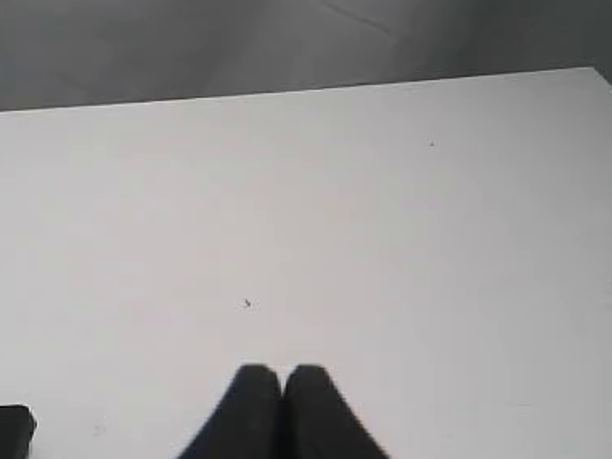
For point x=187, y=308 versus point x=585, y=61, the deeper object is point x=585, y=61.
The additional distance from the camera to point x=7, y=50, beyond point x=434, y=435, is 532 millimeters.
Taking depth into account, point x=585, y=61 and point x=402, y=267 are 523 millimeters apart.
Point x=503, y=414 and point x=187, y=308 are 168 millimeters apart.
